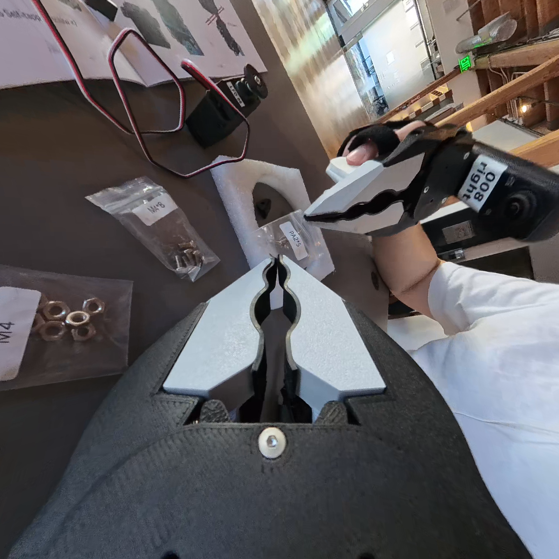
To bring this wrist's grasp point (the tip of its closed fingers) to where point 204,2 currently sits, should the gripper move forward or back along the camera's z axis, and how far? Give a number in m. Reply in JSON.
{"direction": "forward", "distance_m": 0.070}

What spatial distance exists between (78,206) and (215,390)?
0.102 meters

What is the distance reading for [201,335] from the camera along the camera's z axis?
8.1 centimetres

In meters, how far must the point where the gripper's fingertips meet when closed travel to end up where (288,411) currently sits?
0.101

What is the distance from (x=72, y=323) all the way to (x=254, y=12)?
429 mm

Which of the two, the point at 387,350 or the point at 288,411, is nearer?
the point at 387,350

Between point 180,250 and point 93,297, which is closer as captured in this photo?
point 93,297

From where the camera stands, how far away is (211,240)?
156 mm

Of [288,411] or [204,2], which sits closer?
[288,411]

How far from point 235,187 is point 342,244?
0.210 metres

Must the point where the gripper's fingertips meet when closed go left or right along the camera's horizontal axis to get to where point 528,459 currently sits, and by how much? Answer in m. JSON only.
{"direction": "right", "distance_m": 0.199}

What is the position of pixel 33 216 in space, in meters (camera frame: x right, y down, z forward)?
(-0.095, -0.025, 0.091)

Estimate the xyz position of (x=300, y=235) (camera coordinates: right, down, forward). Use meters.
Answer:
(0.017, -0.034, 0.183)

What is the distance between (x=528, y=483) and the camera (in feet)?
0.588

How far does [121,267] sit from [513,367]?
0.348 meters

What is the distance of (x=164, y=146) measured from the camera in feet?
0.478

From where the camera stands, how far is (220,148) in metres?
0.186

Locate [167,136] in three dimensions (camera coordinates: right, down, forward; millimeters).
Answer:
(-72, -91, 149)

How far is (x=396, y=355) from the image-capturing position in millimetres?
74

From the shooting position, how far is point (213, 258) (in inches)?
5.90

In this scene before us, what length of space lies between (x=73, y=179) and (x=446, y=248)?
17.184 ft

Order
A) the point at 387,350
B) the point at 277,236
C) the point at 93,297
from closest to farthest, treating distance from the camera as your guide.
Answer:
the point at 387,350
the point at 93,297
the point at 277,236

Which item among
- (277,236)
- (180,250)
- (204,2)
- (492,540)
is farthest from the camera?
(204,2)

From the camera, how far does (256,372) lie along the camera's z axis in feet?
0.237

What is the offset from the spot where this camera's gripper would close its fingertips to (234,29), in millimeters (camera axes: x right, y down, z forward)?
(-48, -255, 100)

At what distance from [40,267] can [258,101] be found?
0.555ft

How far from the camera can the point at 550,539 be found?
15.9 centimetres
